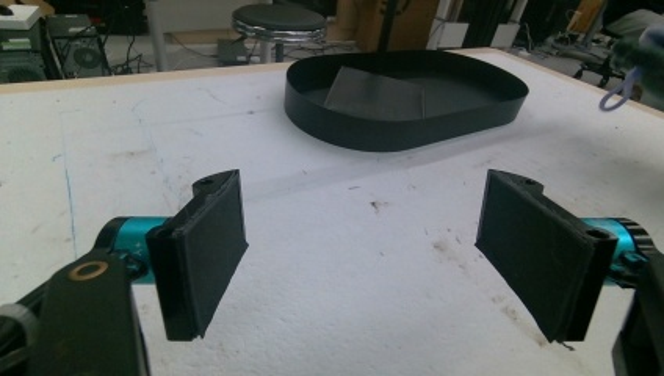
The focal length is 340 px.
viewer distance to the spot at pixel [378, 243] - 8.1 in.
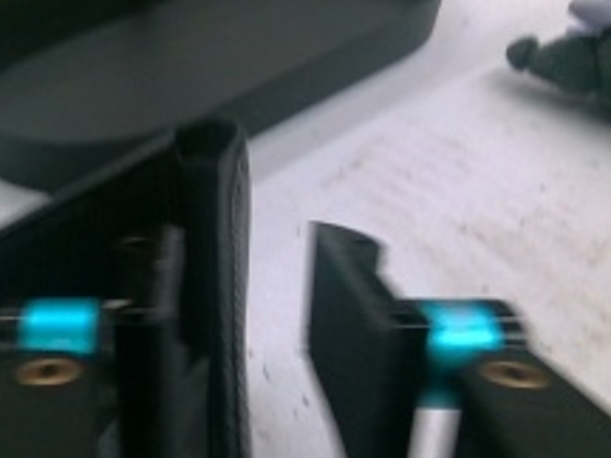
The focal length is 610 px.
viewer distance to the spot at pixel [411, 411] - 3.4 in.
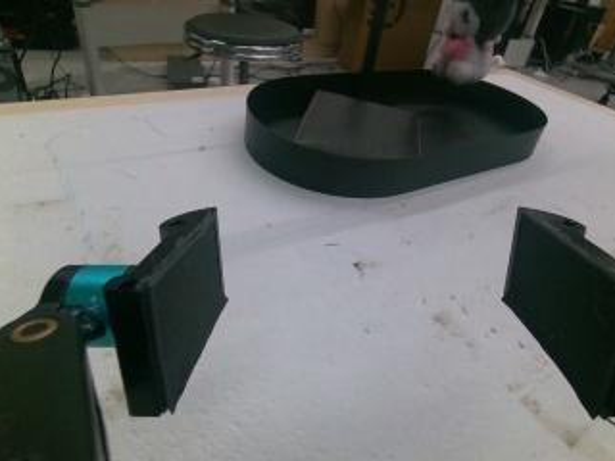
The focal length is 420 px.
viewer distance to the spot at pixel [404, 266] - 9.0 in.
